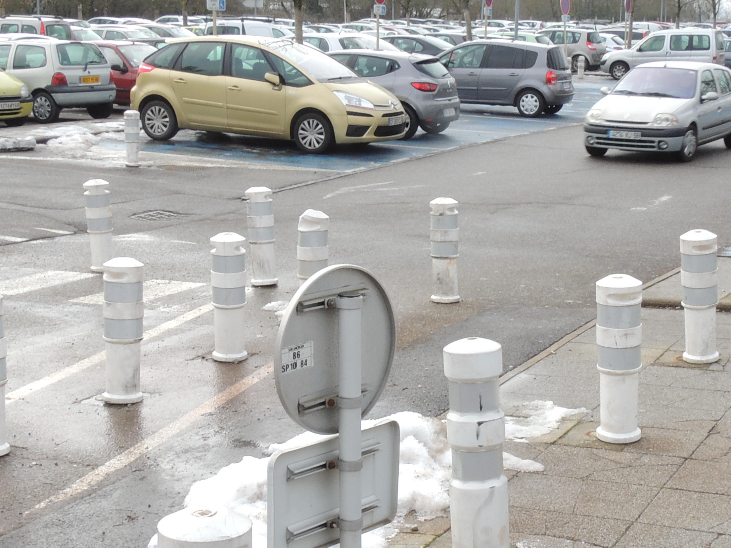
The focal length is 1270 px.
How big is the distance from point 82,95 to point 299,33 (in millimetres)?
11460

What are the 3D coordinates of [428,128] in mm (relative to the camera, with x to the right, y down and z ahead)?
(1231, -2830, 24751)

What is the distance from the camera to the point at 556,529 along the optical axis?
18.0ft

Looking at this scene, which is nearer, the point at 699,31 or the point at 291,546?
the point at 291,546

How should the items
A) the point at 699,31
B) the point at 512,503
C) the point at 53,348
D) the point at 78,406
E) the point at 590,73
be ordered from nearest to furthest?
the point at 512,503, the point at 78,406, the point at 53,348, the point at 699,31, the point at 590,73

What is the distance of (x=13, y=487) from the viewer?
21.0 ft

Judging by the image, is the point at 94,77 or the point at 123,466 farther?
the point at 94,77

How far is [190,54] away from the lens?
22.6 meters

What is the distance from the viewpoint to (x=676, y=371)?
323 inches

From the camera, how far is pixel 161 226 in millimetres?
14965

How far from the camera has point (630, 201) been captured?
1700 cm

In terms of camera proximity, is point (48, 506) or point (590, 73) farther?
point (590, 73)

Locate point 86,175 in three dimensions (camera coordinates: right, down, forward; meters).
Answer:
(-4.11, -1.45, 19.16)

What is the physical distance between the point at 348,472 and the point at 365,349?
391mm

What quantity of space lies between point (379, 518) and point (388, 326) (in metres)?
0.63

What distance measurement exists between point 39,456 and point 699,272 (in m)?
4.11

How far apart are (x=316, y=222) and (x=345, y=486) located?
22.0ft

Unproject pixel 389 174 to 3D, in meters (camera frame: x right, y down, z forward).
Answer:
(0.39, -1.55, 19.86)

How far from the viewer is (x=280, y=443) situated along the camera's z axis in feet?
23.0

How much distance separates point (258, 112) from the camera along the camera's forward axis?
21.8 m

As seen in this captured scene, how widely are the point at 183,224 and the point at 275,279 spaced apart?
13.1 ft

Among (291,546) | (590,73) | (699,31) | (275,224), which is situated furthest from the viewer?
(590,73)

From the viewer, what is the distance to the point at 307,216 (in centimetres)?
1075
